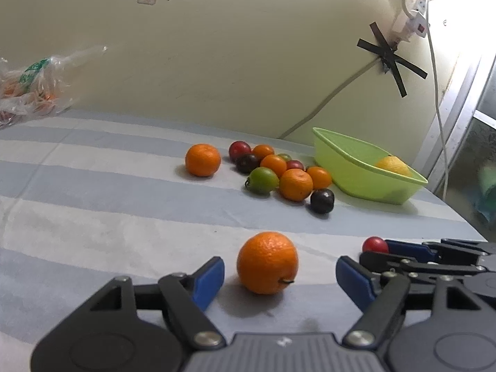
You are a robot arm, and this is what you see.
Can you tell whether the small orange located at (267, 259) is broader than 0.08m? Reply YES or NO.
NO
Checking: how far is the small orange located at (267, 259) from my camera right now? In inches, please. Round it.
6in
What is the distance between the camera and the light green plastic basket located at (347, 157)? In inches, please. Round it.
13in
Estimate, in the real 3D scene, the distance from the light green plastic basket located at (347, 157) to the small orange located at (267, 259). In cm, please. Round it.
23cm
